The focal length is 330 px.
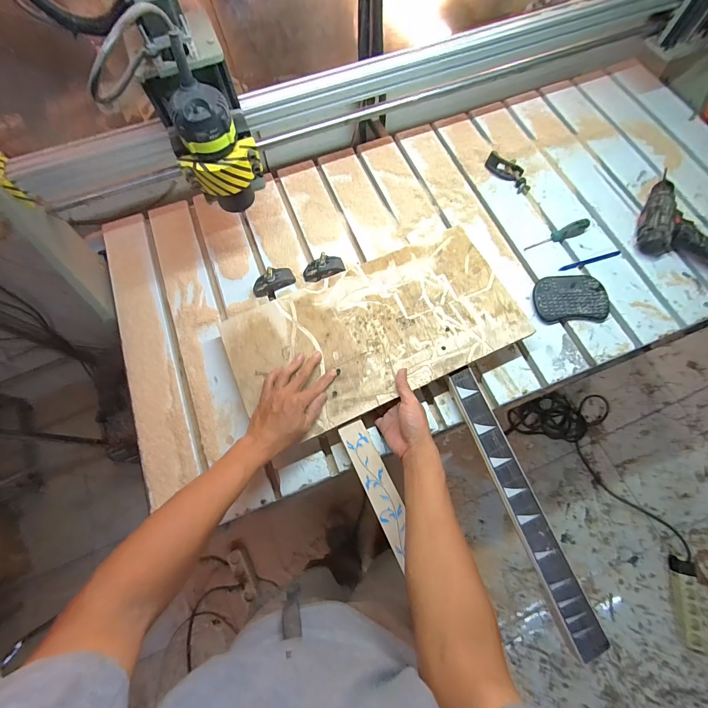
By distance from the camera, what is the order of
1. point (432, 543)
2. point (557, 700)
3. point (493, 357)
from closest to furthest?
1. point (432, 543)
2. point (493, 357)
3. point (557, 700)

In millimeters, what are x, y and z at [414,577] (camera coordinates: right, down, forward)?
(72, 266, 390)

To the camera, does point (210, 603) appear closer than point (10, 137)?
No

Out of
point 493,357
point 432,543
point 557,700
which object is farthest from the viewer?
point 557,700

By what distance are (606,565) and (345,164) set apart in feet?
5.171

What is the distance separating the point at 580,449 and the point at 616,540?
0.326 meters

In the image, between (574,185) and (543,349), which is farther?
(574,185)

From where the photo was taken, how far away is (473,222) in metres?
0.718

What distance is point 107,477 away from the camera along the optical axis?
1.337 m

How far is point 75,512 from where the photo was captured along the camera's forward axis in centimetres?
127.0

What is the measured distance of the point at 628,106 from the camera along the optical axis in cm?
80.7

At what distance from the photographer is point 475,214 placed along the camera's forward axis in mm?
722

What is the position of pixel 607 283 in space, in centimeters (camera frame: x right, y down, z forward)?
(51.1, -14.2, 65.9)

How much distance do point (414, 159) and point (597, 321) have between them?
0.537 m

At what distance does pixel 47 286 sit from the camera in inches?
39.51

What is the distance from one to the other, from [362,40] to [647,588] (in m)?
1.856

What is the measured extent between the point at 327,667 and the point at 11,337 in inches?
55.70

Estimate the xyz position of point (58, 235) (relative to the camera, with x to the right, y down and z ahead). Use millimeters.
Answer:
(-547, -220, 605)

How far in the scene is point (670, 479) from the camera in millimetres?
1258

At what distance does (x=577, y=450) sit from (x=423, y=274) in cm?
114.6

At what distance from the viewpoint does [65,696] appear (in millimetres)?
206

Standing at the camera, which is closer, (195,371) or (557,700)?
(195,371)

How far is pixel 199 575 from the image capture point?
3.852 ft
